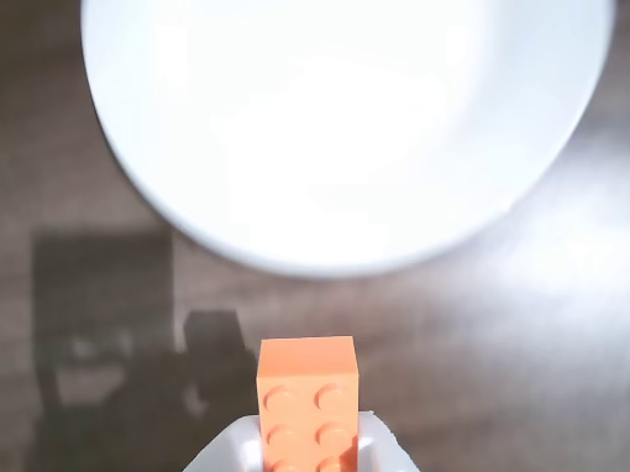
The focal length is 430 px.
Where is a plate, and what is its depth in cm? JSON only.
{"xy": [341, 95], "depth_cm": 17.8}
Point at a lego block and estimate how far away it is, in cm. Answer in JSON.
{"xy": [308, 424], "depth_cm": 9.7}
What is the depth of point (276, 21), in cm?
18.5
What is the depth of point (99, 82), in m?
0.178
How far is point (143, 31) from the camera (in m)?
0.185
